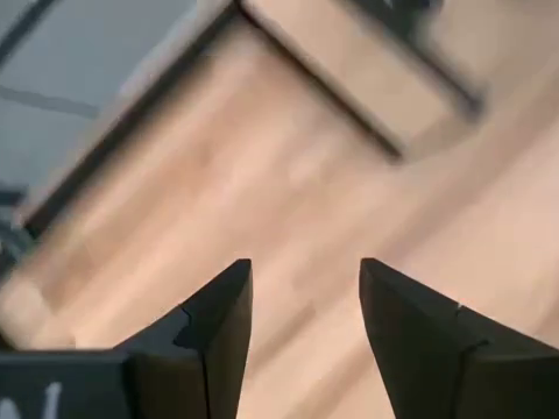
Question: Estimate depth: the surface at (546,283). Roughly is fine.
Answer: approx. 33 centimeters

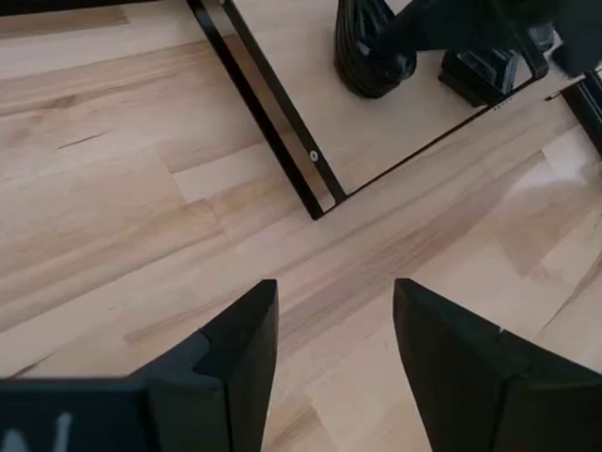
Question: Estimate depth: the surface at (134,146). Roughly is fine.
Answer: approx. 26 centimeters

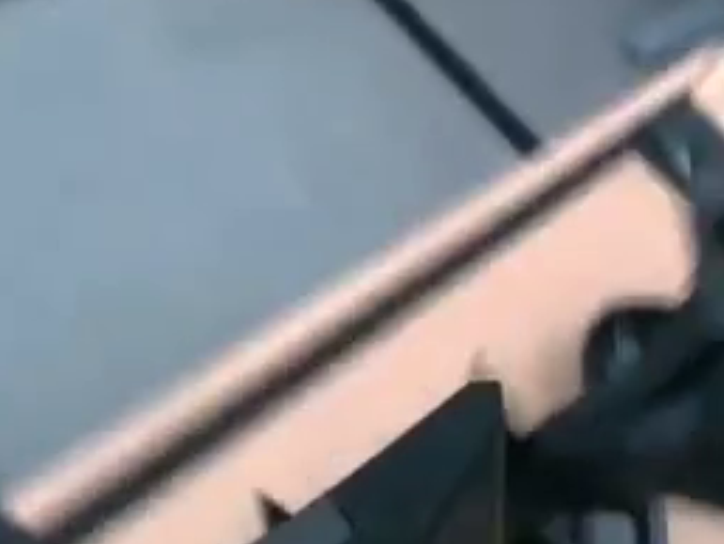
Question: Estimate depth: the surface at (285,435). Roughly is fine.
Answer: approx. 40 centimeters

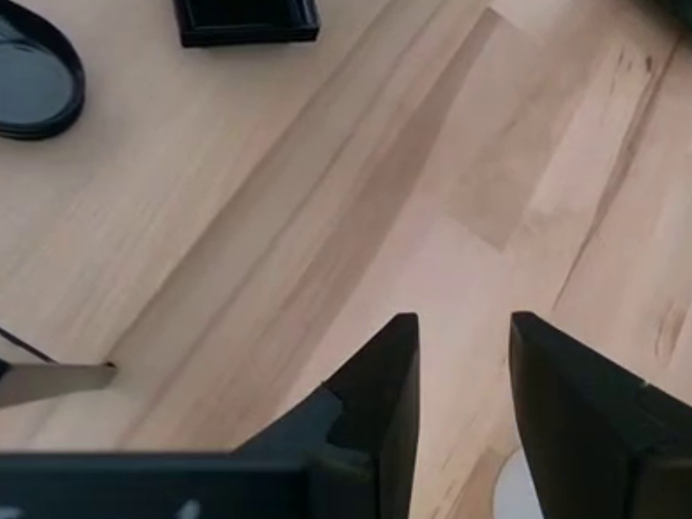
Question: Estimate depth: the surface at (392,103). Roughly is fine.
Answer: approx. 35 centimeters

